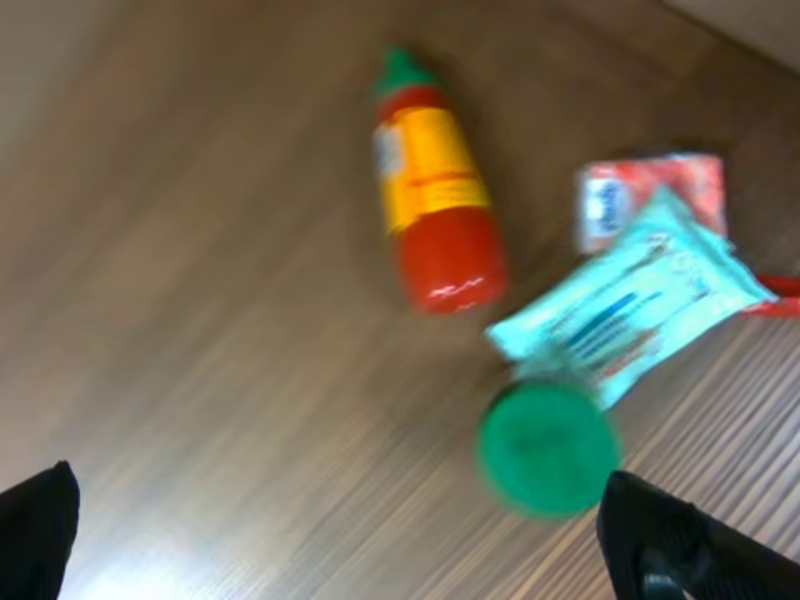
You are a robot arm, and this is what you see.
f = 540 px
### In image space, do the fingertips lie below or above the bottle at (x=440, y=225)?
The fingertips appear below the bottle at (x=440, y=225) in the image.

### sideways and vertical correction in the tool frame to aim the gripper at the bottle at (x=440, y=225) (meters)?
It's 0.061 meters right and 0.026 meters down.

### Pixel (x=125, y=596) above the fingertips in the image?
No.

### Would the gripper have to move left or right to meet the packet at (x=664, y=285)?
Right, no doubt.

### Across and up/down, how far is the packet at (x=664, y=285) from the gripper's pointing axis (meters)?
Move 0.192 meters right and 0.055 meters down.

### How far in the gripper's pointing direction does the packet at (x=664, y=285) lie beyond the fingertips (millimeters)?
Estimated 223 millimeters.

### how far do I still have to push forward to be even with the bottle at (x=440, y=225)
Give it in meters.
Estimated 0.249 meters.

